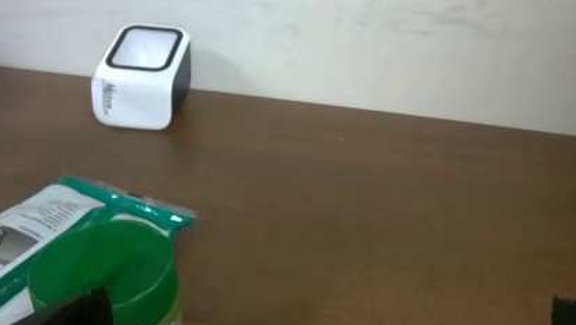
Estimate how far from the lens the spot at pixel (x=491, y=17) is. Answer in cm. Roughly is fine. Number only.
54
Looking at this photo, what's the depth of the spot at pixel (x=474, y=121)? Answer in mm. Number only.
608
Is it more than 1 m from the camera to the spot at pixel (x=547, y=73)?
No
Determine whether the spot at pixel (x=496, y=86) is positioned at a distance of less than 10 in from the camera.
No
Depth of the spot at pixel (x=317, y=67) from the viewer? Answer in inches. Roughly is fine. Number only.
24
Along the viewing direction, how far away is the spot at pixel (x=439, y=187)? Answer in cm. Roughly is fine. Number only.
46
